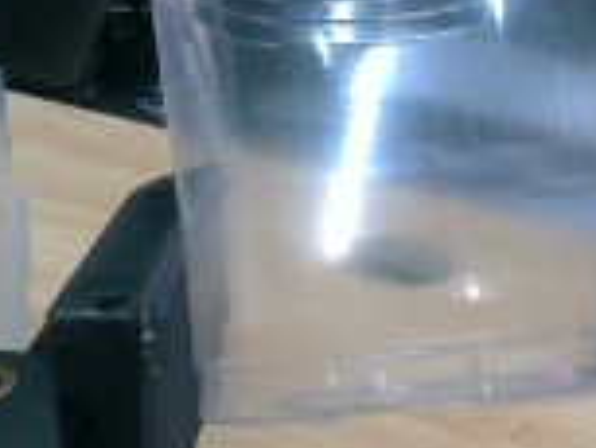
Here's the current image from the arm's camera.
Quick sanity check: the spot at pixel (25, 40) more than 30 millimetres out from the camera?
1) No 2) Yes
2) Yes
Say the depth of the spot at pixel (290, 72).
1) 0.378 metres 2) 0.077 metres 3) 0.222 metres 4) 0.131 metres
2) 0.077 metres
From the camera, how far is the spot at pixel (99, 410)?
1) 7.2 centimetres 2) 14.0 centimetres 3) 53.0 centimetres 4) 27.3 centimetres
1) 7.2 centimetres
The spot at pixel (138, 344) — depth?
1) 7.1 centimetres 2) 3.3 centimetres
1) 7.1 centimetres
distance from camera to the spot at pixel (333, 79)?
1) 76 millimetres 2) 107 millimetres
1) 76 millimetres
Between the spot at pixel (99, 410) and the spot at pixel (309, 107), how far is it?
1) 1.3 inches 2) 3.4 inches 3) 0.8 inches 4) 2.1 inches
1) 1.3 inches
